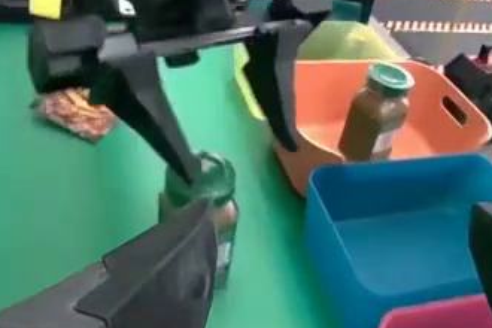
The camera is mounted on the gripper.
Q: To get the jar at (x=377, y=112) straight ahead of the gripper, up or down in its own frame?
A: down
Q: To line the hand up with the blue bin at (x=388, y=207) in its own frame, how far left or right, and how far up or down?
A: 6.9 centimeters to the right / 16.5 centimeters down
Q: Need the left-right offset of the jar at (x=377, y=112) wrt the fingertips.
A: 6.0 centimeters to the right
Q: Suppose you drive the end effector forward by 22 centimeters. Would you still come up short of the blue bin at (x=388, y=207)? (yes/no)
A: yes
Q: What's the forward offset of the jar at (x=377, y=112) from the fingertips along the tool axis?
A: 34.4 centimeters
